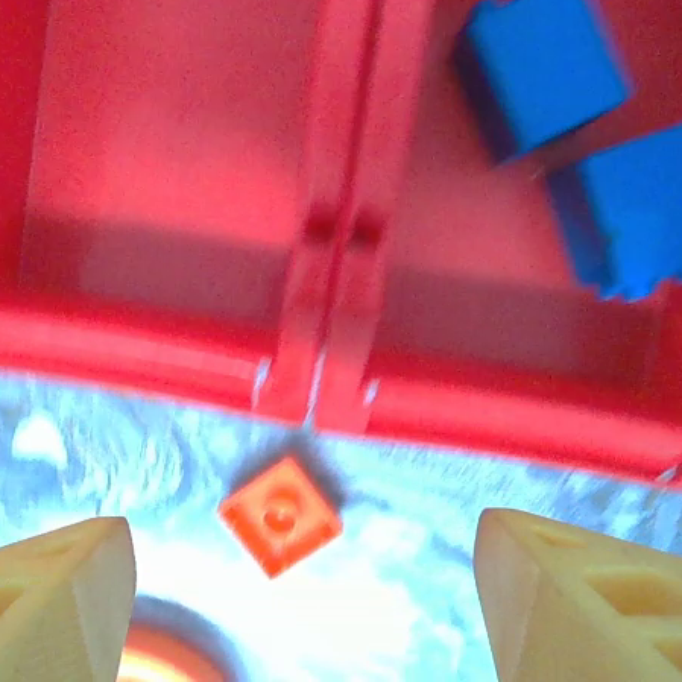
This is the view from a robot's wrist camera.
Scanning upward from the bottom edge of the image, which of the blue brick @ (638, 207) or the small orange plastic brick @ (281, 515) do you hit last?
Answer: the blue brick
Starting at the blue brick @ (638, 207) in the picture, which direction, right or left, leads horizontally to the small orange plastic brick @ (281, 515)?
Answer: left
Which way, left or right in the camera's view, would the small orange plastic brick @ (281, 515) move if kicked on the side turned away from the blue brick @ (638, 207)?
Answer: right
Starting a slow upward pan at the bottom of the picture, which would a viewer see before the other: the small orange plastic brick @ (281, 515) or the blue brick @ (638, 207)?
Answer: the small orange plastic brick
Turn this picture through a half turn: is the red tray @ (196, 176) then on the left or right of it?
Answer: right
